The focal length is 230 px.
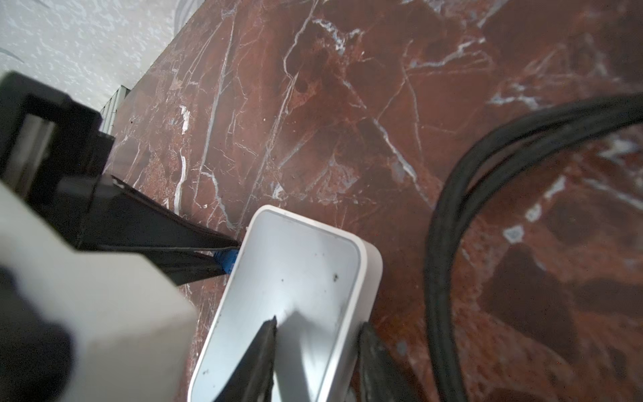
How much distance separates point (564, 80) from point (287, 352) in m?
0.148

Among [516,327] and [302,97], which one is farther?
[302,97]

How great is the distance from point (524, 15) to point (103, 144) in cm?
20.9

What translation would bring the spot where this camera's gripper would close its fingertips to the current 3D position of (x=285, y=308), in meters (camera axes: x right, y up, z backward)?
(-0.011, 0.008, -0.004)

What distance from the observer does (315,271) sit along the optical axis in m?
0.096

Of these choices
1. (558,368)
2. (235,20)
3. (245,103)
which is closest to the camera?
(558,368)

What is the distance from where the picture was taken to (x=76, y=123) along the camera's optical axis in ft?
0.290

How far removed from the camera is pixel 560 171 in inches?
3.20

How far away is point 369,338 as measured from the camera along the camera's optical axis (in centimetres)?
7.9

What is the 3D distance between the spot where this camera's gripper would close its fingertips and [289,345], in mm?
10

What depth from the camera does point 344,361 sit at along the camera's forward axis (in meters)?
0.085

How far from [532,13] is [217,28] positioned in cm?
32.0

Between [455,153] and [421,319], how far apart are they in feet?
0.224

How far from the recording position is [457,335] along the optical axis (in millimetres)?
83

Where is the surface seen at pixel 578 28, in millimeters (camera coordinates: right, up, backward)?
(106, 65, -91)

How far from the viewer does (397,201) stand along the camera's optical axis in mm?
109

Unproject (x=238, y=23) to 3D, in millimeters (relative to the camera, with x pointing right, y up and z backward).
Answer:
(-87, 194, -262)

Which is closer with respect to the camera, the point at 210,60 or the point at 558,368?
the point at 558,368

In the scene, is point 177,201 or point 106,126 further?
point 106,126

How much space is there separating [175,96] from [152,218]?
0.884 ft

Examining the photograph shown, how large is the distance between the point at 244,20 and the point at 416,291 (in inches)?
11.93

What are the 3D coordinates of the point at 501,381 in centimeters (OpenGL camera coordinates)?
(6.2, -5.5, -7.4)

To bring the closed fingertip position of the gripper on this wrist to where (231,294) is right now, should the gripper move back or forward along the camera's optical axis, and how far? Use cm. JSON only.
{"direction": "forward", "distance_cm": 2.3}

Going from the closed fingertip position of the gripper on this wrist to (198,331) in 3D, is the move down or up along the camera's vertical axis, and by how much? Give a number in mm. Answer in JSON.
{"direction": "down", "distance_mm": 31}

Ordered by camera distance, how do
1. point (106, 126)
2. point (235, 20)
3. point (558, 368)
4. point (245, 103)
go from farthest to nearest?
point (106, 126)
point (235, 20)
point (245, 103)
point (558, 368)

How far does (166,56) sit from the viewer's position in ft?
1.226

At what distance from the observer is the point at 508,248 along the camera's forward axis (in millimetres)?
83
